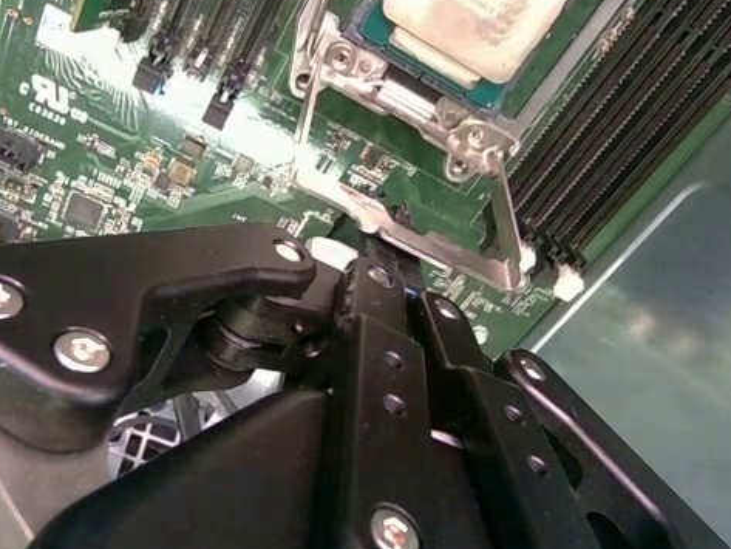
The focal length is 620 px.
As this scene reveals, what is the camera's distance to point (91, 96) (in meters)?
0.178

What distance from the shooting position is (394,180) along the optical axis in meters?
0.199

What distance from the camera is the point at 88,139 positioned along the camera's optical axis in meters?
0.185

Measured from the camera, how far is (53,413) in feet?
0.207

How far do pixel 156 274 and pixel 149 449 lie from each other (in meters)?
0.180

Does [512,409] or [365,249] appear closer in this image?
[512,409]

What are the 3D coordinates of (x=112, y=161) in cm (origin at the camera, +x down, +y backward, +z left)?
(-3.6, -19.0, 8.0)

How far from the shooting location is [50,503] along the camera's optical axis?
2.42 inches

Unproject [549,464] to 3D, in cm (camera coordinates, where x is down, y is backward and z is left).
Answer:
(2.7, -8.8, -2.6)

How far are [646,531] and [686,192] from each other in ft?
0.448

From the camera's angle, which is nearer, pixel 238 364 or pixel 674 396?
pixel 238 364

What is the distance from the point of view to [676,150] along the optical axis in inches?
7.77

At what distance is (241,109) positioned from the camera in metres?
0.182

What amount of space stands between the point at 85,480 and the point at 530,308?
18.9cm

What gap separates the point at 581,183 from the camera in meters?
0.201

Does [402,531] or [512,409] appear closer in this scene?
[402,531]

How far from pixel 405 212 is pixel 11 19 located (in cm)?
12.3

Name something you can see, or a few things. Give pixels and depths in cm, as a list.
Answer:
- thin metal locking lever [507,212]: 18.8 cm
- cpu cover [337,57]: 17.1 cm
